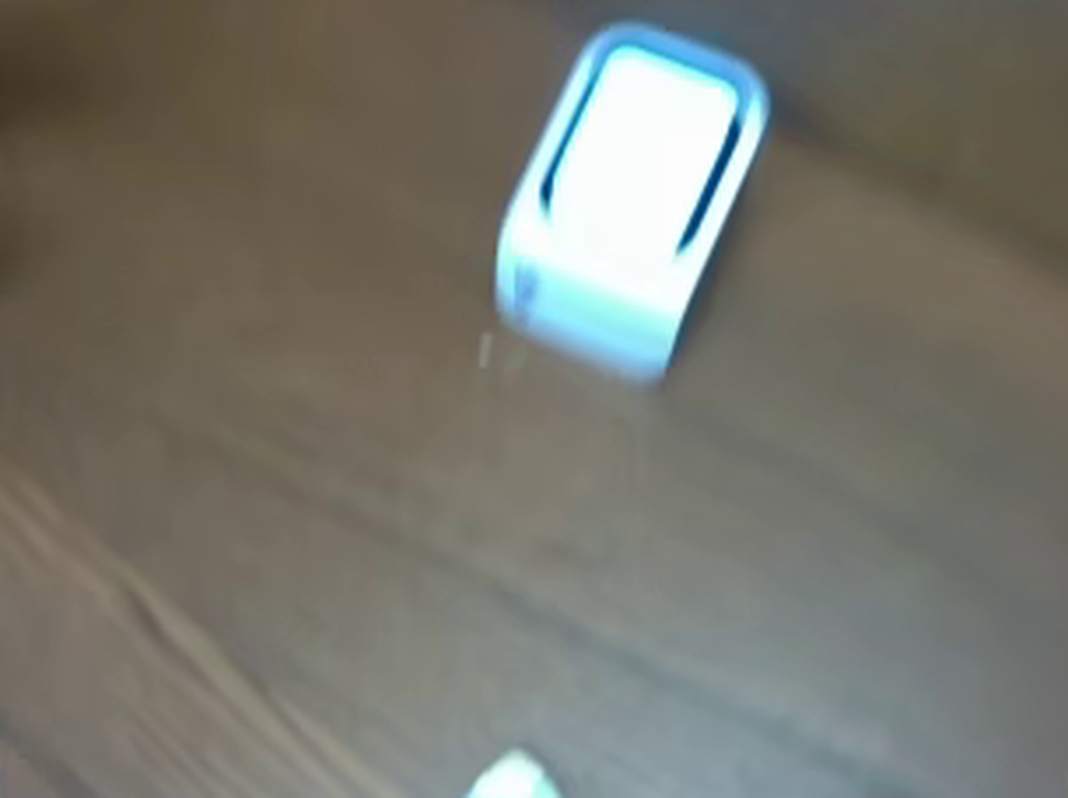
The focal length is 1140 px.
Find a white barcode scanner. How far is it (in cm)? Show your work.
Location: (628, 190)
Edges: (563, 347), (689, 43)
Size in pixels = sqrt((689 - 563)^2 + (347 - 43)^2) = 329 px
True size: about 15.1 cm
Distance from the camera = focal length * true size / size in pixels = 1140 * 15.1 / 329 = 52.3 cm
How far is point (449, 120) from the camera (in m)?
0.611
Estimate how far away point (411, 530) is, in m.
0.503
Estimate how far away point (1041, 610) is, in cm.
47.9
